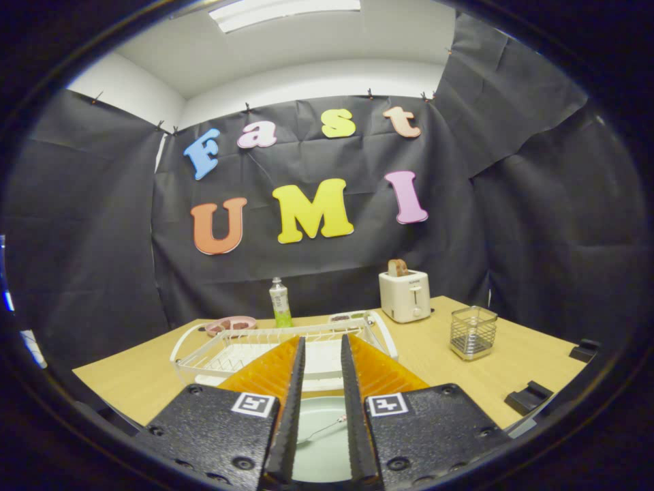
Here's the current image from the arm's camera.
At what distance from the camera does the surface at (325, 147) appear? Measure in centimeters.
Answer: Somewhere near 105.9 cm.
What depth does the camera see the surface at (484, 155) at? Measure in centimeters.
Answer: 76.6 cm or so.
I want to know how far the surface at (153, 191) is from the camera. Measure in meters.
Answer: It's 0.964 m away.
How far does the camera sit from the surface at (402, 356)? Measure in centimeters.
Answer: 41.4 cm or so.
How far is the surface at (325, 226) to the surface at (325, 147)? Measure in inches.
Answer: Somewhere around 19.6 in.
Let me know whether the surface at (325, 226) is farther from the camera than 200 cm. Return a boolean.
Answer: false
